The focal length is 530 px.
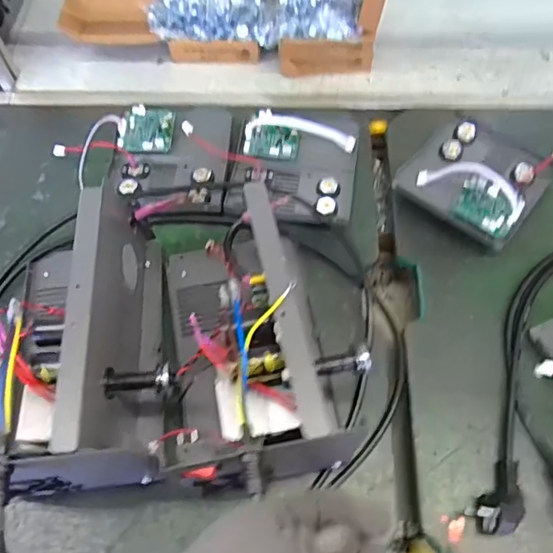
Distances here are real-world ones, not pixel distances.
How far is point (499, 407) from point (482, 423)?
0.091 ft

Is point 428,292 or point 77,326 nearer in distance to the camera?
point 77,326

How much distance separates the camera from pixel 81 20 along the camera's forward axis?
824 millimetres

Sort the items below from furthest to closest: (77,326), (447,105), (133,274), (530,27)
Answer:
(530,27)
(447,105)
(133,274)
(77,326)

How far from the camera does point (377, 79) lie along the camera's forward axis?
813 millimetres

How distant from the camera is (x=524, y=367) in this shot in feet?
1.878

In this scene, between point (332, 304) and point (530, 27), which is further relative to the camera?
point (530, 27)

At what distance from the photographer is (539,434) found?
1.798 ft

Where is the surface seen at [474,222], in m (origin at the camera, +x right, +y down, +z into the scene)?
(0.237, -0.065, 0.637)

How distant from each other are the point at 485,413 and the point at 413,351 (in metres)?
0.097

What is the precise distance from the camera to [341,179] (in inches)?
27.38

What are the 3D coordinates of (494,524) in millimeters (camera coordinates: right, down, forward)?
(202, 229, 492)

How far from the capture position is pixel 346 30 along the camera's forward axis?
0.736m

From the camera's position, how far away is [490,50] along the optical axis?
845 millimetres

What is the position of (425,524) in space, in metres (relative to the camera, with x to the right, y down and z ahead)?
(0.147, 0.243, 0.522)

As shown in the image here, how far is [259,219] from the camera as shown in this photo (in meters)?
0.466

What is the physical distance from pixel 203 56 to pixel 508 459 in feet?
2.248

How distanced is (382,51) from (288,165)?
29.0 centimetres

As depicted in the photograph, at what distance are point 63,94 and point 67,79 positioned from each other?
0.028 m

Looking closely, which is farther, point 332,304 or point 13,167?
point 13,167

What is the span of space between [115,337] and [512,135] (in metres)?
0.606

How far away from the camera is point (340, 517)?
313 mm

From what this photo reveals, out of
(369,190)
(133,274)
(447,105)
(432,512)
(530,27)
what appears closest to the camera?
(432,512)
